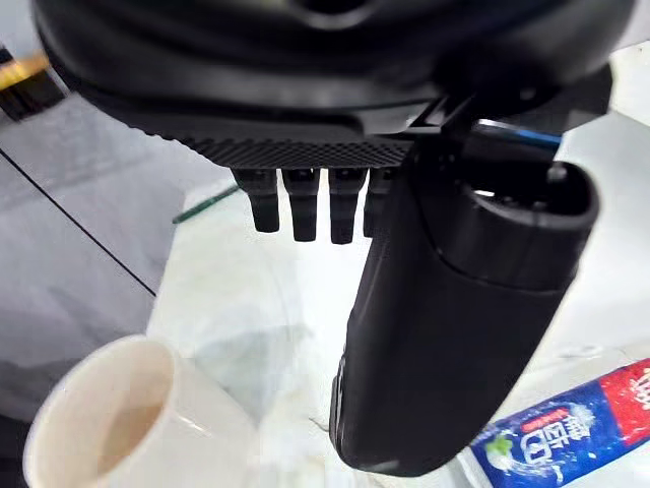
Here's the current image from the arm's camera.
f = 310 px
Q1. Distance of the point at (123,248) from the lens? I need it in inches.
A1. Approx. 22.2 in.

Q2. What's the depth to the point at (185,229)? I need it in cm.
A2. Approx. 48.9 cm.

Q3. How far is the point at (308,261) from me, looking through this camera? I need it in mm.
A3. Approx. 356 mm.

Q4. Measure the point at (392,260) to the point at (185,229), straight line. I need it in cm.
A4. Approx. 50.0 cm.

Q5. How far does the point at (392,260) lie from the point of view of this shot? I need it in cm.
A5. Approx. 6.2 cm.

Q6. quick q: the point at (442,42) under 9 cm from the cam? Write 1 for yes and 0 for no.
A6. 1

